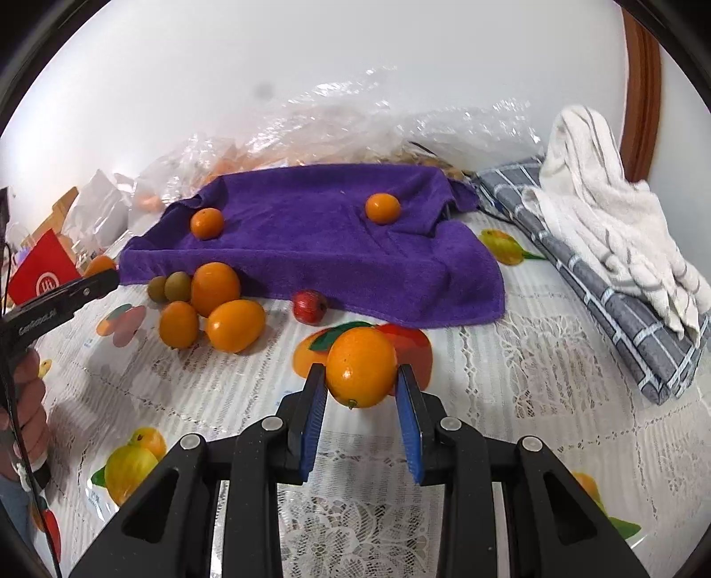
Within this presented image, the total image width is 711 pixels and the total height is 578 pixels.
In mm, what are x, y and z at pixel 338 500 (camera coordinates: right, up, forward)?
(-11, -91, 101)

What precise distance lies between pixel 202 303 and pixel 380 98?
33.6cm

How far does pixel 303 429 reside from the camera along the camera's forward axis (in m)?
0.07

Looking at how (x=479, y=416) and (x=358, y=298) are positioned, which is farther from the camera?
(x=358, y=298)

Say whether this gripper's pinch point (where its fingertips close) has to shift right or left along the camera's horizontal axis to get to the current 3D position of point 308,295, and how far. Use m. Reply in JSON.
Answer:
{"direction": "left", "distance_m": 0.035}

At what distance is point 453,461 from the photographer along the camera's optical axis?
0.06 metres

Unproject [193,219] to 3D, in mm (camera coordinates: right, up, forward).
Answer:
(-190, 93, 258)

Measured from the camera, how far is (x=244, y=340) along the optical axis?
0.16 m

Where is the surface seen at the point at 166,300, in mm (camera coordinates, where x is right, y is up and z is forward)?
(-179, 2, 206)

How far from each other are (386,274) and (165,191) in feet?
1.45

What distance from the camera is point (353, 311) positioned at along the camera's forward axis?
184 millimetres

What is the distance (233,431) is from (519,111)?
431 mm

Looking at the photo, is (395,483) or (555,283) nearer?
(395,483)

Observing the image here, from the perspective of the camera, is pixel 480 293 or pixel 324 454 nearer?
pixel 324 454

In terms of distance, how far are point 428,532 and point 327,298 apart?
0.15m

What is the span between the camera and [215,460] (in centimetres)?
6.1

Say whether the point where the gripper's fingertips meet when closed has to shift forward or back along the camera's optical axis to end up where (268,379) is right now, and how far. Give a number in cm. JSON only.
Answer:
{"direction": "forward", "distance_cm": 2.2}

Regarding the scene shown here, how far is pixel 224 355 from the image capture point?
0.17 meters

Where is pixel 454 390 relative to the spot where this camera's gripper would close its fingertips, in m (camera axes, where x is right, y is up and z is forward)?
(0.050, -0.011, 0.009)

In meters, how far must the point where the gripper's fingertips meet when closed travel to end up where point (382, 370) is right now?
0.03

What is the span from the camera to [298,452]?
0.07m

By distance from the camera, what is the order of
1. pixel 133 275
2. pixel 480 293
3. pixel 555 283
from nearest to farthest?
pixel 480 293
pixel 555 283
pixel 133 275

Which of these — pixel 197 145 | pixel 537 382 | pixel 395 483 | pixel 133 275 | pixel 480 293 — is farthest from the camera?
pixel 197 145

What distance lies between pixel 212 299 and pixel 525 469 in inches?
7.49

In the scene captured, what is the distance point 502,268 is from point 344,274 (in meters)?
0.14

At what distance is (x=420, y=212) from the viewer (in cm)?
24.9

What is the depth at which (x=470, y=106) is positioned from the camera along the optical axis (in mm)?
321
